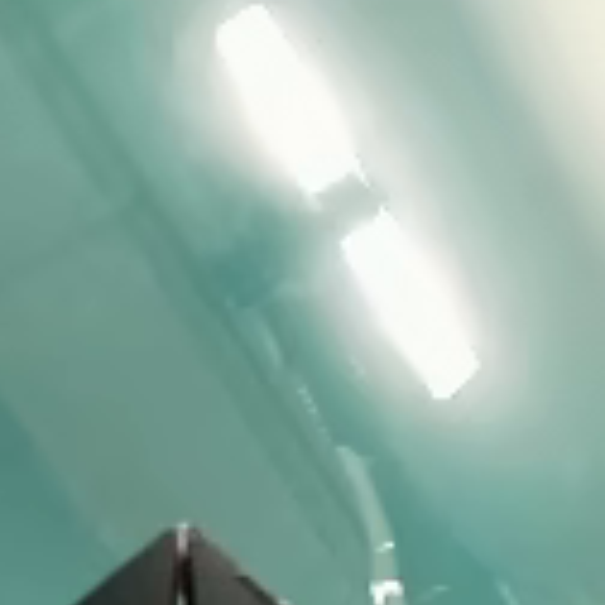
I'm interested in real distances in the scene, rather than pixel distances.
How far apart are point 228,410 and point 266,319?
0.045m

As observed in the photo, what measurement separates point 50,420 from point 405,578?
0.180 meters

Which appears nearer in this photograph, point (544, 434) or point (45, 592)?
point (45, 592)

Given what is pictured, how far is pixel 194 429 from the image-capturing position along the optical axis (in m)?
0.464

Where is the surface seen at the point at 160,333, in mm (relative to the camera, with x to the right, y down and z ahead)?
(-57, 12, 464)

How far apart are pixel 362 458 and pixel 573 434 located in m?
0.133

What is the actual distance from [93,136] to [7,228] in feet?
0.183

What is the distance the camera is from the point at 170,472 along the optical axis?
1.489ft

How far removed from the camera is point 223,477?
0.467 m

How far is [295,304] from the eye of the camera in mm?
505

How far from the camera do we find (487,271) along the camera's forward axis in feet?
1.893

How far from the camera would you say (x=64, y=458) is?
430 mm

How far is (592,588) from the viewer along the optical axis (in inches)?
22.50

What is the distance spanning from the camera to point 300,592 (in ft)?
1.571

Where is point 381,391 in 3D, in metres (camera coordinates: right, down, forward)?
(0.035, 0.040, 0.523)

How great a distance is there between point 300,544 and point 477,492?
104mm

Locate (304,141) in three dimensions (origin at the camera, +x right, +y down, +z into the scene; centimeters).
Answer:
(0.1, -7.2, 52.7)

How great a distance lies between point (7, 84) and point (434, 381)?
23.4cm

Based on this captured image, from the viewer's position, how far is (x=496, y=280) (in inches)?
22.78
